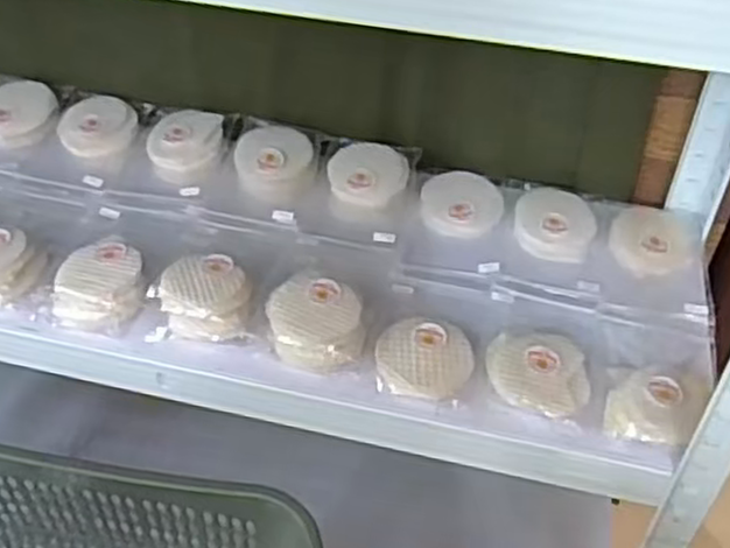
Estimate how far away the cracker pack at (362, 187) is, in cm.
83.3
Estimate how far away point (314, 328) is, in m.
0.70
